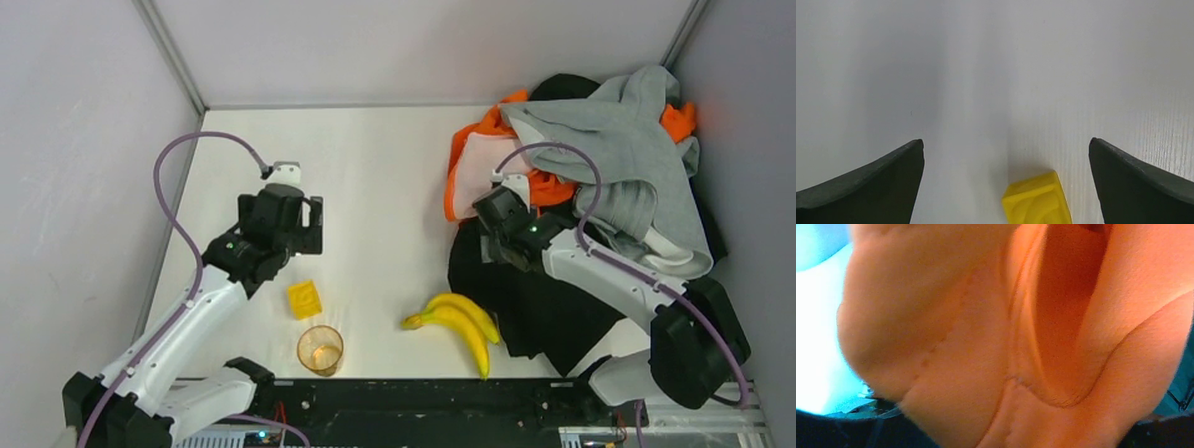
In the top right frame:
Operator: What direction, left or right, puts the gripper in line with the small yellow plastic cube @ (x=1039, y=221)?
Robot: Right.
